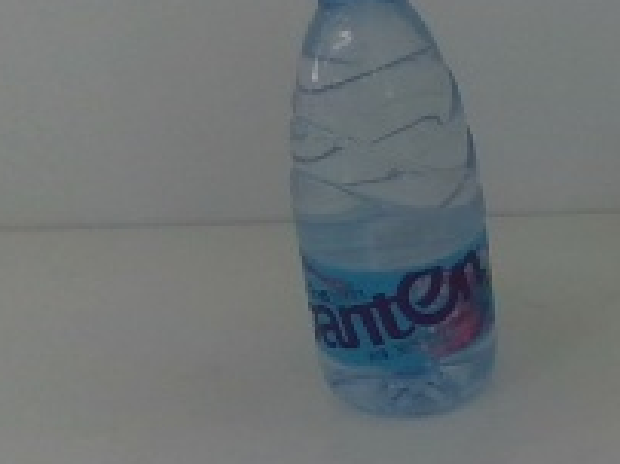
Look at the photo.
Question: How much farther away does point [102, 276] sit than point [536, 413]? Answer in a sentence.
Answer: Relative to point [536, 413], point [102, 276] is further back by 0.165m.

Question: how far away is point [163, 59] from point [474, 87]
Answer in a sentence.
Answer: The real-world distance between point [474, 87] and point [163, 59] is approximately 0.145m.

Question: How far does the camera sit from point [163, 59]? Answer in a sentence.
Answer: The distance from the camera to point [163, 59] is 0.668m.

